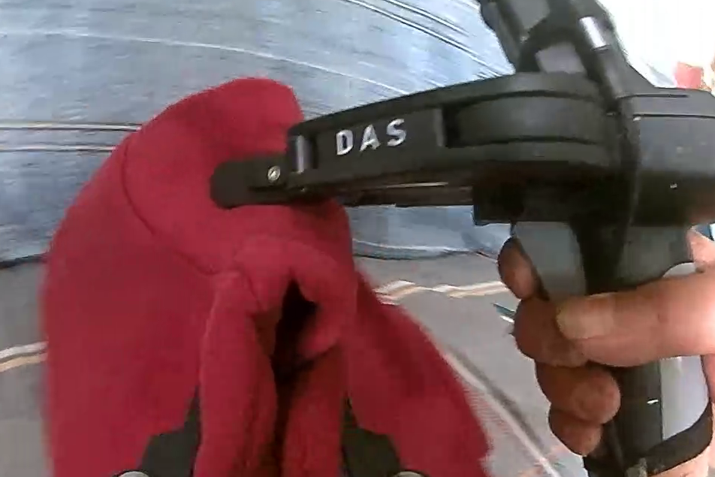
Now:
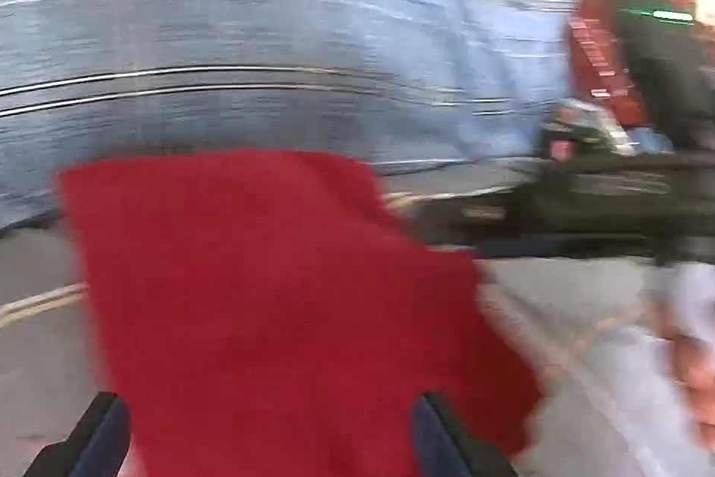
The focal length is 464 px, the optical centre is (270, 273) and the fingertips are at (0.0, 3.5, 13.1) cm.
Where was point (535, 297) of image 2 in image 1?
[520, 398]
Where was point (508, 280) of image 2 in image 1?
[497, 381]
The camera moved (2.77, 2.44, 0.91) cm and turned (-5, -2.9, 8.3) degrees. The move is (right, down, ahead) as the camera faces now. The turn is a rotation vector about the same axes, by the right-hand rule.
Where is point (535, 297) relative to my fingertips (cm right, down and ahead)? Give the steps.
In image 1: (520, 398)
Lens distortion: too large to triangulate
Depth ~ 30.4 cm
Right of the camera ~ 19.7 cm
Down from the camera ~ 1.8 cm
From the fingertips = (right, down, depth) - fingertips = (19.7, 1.8, 30.4) - (0.0, 3.5, 13.1) = (19.7, -1.7, 17.3) cm
Is that point where the fingertips would close? no
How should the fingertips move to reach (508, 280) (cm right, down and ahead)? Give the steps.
In image 1: (497, 381)
Lens distortion: too large to triangulate
Depth ~ 31.5 cm
Right of the camera ~ 17.8 cm
Down from the camera ~ 0.5 cm
From the fingertips = (right, down, depth) - fingertips = (17.8, 0.5, 31.5) - (0.0, 3.5, 13.1) = (17.8, -3.0, 18.4) cm
Is that point where the fingertips would close? no
